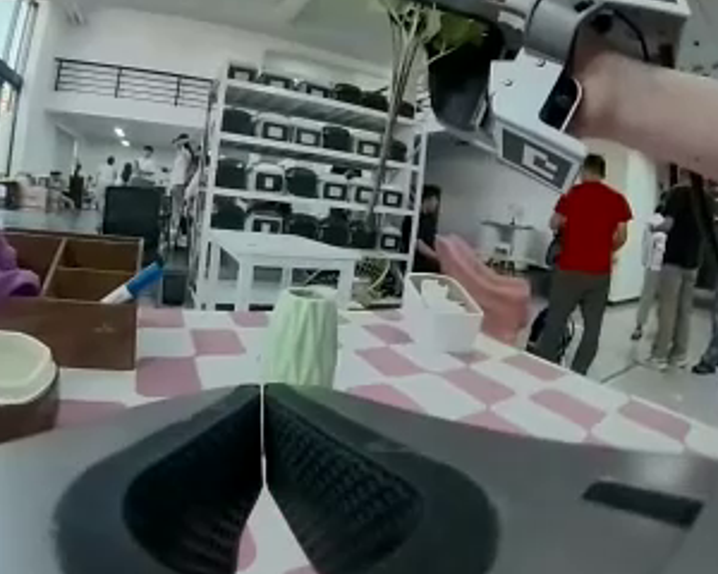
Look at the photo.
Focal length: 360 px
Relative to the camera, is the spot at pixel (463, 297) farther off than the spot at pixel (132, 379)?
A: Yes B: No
A

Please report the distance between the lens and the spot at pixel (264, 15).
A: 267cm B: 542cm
A

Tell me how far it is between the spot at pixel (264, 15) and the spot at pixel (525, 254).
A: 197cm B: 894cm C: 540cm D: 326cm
C

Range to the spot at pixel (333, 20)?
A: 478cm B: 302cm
B

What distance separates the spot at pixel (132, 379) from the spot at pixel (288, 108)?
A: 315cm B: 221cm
A

